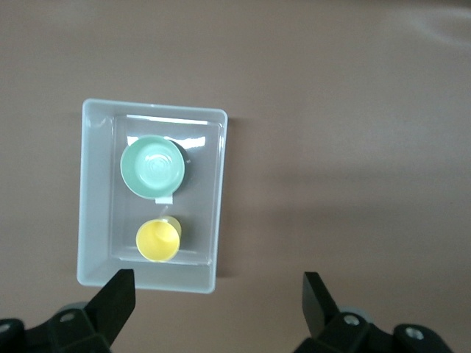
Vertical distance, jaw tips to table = 423 millimetres
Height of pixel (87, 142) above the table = 89 millimetres
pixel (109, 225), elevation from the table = 0 millimetres
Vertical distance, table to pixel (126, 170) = 16 millimetres
